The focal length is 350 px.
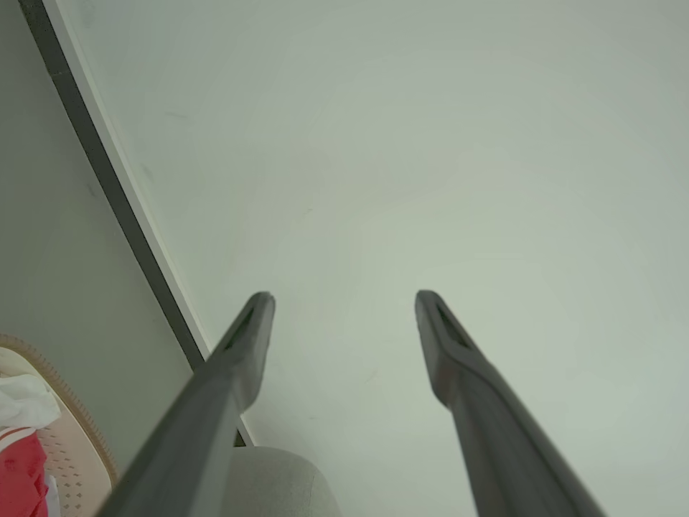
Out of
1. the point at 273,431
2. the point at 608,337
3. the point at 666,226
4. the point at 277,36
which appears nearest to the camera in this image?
the point at 277,36

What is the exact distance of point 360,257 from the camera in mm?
688

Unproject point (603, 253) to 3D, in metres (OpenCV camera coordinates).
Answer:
(0.485, -0.010, 0.651)

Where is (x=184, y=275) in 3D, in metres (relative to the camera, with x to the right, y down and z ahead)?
(-0.338, 0.036, 0.727)

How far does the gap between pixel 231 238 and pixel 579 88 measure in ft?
2.10

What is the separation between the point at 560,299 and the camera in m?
0.70

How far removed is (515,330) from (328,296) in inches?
15.91

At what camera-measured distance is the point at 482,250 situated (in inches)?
26.30

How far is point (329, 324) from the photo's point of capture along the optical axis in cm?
76.0

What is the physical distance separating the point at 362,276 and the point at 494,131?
0.34 metres

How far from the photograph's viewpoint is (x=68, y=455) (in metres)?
0.39

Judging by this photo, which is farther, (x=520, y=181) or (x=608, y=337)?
(x=608, y=337)

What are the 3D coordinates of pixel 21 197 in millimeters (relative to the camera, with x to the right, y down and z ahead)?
(-477, -92, 492)

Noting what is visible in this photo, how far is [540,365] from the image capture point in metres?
0.77

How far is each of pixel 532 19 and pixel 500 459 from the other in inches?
25.25

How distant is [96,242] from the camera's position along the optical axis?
620mm

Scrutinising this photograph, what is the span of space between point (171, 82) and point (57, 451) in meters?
0.56

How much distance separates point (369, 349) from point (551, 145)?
1.720 ft

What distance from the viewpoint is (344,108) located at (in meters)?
0.58

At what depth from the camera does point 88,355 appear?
0.56m

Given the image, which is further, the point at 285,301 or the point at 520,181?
the point at 285,301

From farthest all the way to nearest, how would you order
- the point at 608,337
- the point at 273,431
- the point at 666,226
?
the point at 273,431
the point at 608,337
the point at 666,226

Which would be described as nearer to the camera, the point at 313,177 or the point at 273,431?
the point at 313,177
